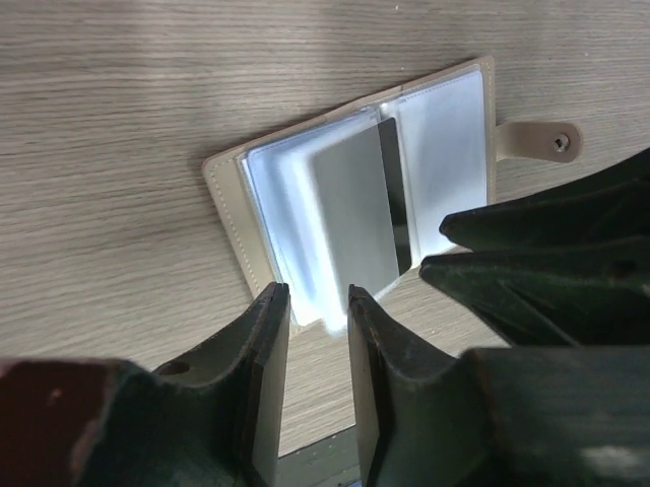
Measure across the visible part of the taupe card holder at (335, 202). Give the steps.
Actual size ≈ 17.9 cm
Opposite edges: (237, 258), (569, 123)
Apparent size = √((569 - 237)² + (258 - 123)²) = 358 px
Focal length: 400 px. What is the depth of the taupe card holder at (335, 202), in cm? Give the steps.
Distance from the camera = focal length × actual size / apparent size = 400 × 17.9 / 358 = 20.0 cm
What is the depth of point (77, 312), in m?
0.162
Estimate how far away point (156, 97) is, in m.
0.147
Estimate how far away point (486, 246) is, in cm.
20.2
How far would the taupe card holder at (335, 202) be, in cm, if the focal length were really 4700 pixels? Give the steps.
Distance from the camera = focal length × actual size / apparent size = 4700 × 17.9 / 358 = 235.0 cm
